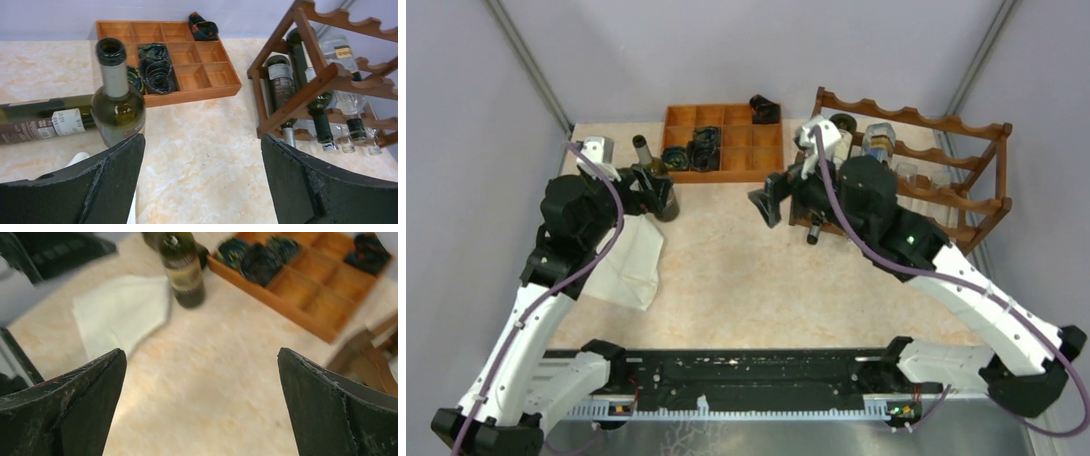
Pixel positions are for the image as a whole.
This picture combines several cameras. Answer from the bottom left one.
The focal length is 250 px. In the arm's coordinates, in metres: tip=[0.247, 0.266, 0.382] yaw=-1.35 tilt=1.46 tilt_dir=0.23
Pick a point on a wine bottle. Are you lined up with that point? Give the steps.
Wine bottle: pixel (182, 270)
Spot straight below the gripper: (226, 442)
Offset right in the image ~ -0.067 m
Offset up in the image ~ 0.281 m
Image right, in the arm's axes = (cos(yaw), sin(yaw)) = (cos(-1.35), sin(-1.35)) = (0.219, -0.976)
Image up, in the arm's axes = (-sin(yaw), cos(yaw)) = (0.976, 0.219)
Move = offset right * image right + offset up * image up = -0.067 * (0.219, -0.976) + 0.281 * (0.976, 0.219) = (0.260, 0.127) m
New position = tip + move = (0.247, 0.266) + (0.260, 0.127) = (0.507, 0.393) m
Distance to move = sqrt(0.260**2 + 0.127**2) = 0.289 m
Lined up (within 0.02 m)? 0.289 >= 0.02, so no
